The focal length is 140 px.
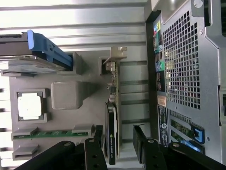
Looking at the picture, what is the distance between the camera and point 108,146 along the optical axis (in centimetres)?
20.9

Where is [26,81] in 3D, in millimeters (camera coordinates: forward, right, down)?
(269, -168, -10)

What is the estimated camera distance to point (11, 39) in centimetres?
12.3

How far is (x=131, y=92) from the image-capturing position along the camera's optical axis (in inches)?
11.29

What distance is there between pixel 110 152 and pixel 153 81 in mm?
148

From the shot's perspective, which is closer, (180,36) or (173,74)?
(180,36)

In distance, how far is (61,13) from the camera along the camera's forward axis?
27.7 centimetres

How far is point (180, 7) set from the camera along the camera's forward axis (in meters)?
0.167

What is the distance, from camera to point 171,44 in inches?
7.93

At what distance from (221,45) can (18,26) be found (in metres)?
0.336

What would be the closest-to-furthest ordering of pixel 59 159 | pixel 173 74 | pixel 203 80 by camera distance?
pixel 59 159, pixel 203 80, pixel 173 74

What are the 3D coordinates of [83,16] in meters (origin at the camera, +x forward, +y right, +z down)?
(0.278, -0.060, -0.140)

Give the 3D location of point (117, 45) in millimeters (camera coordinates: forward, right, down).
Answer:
(282, 9, -82)

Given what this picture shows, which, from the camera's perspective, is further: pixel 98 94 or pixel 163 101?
pixel 98 94

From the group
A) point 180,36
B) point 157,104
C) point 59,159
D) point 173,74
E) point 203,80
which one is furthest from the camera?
point 157,104

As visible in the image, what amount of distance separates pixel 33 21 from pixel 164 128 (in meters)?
0.336

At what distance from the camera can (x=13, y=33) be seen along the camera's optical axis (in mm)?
277

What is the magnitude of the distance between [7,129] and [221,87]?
360mm

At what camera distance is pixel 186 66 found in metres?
0.165

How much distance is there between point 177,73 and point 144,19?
5.77 inches

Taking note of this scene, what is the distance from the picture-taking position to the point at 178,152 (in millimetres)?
90

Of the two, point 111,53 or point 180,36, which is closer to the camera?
point 111,53

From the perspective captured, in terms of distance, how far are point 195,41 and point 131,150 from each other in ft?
0.781
